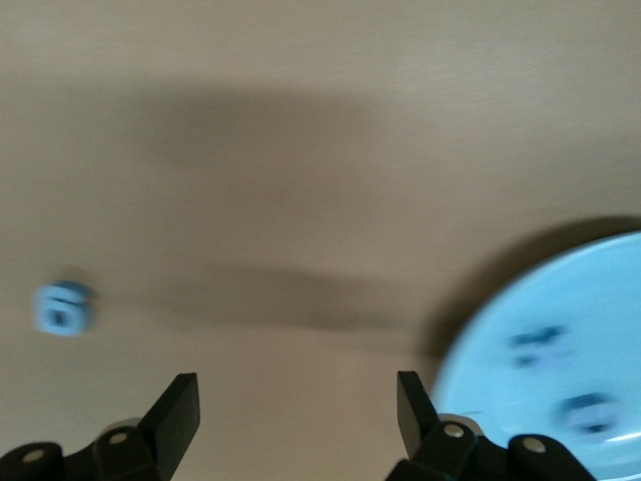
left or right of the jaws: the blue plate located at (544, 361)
right
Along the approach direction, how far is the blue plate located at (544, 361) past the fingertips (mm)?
~45mm
